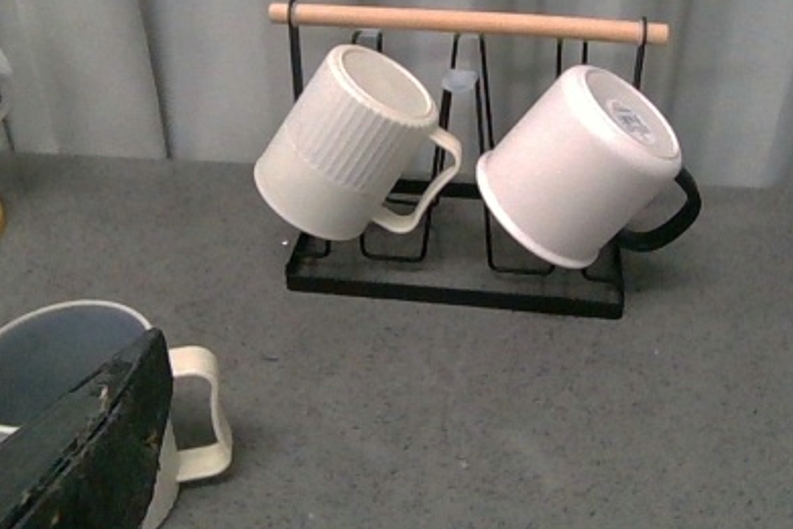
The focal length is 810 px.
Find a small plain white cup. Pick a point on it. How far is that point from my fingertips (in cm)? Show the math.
Where the fingertips would meet: at (485, 350), depth: about 10.0 cm
Small plain white cup: at (590, 153), depth: about 43.9 cm
Ahead = object depth - fingertip depth = 43.9 - 10.0 = 33.9 cm
Right of the fingertips: about 8.3 cm
Down from the fingertips: about -3.1 cm
Distance = sqrt(ahead^2 + right^2 + down^2) = sqrt(33.9^2 + 8.3^2 + (-3.1)^2) = 35.0 cm
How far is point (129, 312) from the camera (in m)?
0.38
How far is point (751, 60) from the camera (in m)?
0.64
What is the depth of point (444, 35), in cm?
55.3
